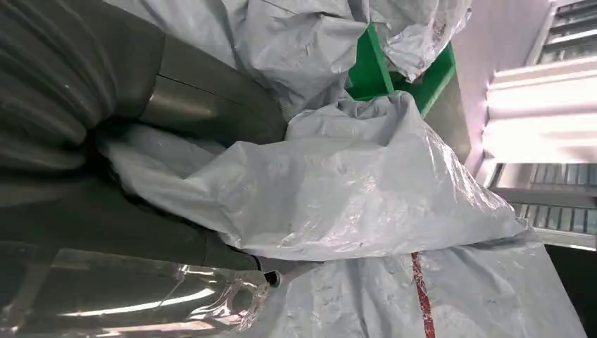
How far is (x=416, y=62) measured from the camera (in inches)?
18.21

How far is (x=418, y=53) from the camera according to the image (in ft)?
1.488

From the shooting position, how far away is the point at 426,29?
1.437ft

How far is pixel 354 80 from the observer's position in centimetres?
48.4

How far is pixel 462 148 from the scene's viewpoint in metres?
1.030

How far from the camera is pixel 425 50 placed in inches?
17.87

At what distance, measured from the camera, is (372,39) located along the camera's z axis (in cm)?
42.4

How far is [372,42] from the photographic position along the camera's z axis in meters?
0.424
